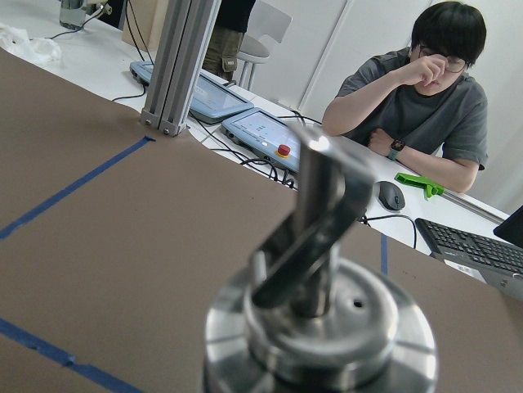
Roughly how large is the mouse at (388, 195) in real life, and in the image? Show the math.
True span ~ 6.7 cm
Edges: (378, 196), (403, 195)
Span in pixels = sqrt((403 - 378)**2 + (196 - 195)**2) = 25 px
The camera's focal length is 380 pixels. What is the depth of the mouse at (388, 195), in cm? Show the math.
Distance = focal length * true span / span in pixels = 380 * 6.7 / 25 = 101.8 cm
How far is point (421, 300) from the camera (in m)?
0.513
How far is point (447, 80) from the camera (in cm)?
106.7
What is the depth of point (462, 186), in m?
1.192
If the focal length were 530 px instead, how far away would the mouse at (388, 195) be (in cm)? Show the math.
Distance = focal length * true span / span in pixels = 530 * 6.7 / 25 = 142.0 cm
